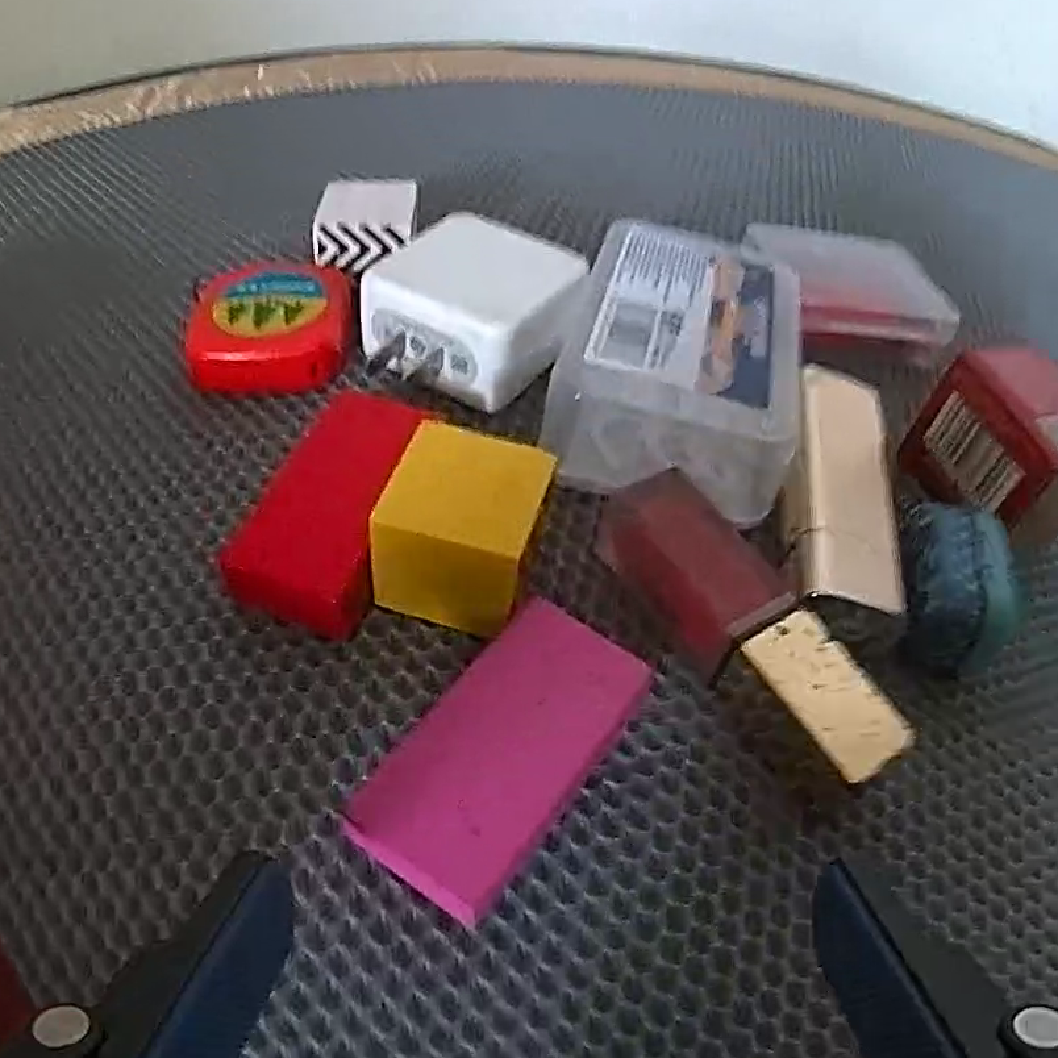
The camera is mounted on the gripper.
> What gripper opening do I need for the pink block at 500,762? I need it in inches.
Approximately 1.4in.
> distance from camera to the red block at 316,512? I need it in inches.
Approximately 7.1in.
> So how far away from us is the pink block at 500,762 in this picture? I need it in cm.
Approximately 16.3cm.
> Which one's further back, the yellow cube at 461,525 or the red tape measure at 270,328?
The red tape measure.
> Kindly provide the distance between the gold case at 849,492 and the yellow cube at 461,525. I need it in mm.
Approximately 100mm.
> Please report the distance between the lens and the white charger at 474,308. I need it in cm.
Approximately 20.5cm.
